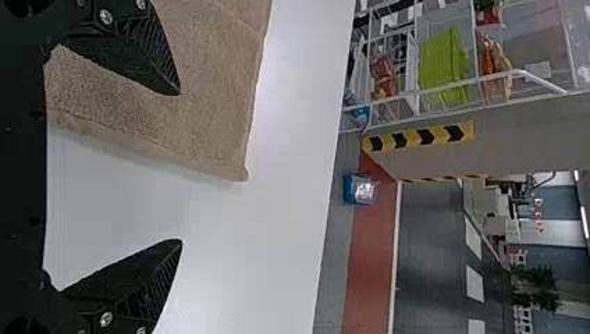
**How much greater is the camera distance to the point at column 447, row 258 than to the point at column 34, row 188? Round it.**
439 centimeters

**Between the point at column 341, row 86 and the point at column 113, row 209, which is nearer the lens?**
the point at column 113, row 209

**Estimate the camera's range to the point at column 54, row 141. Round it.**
21 centimeters

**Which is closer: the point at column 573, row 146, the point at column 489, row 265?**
the point at column 573, row 146

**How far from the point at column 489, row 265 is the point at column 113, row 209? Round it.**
972 centimeters

